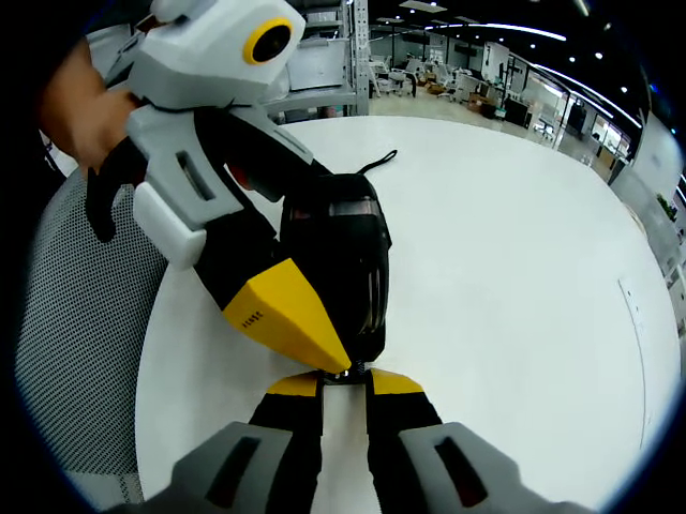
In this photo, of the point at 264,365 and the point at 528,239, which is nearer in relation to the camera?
the point at 264,365

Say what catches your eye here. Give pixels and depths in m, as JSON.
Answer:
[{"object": "black tape measure", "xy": [345, 253], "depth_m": 0.082}]

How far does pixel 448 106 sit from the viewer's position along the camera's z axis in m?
3.017

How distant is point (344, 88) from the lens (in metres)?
0.786

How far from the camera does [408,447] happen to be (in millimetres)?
48

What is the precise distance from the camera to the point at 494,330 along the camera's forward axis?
133mm

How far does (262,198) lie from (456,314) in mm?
219

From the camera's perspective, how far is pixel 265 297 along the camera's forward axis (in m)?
0.062

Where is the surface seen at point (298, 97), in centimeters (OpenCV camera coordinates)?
(-19.1, -66.7, 71.1)

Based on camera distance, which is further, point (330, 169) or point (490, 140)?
point (490, 140)

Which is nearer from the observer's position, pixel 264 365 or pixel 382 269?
pixel 382 269

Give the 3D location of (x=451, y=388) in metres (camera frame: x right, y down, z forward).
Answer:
(0.065, 0.076, 0.114)

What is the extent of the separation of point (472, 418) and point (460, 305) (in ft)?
0.264

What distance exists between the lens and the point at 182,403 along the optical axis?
0.106 metres

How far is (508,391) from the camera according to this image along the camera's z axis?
105mm

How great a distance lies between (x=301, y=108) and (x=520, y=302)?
0.933 metres

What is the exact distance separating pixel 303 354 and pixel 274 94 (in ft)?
3.381

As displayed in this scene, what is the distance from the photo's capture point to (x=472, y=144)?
32.1 cm
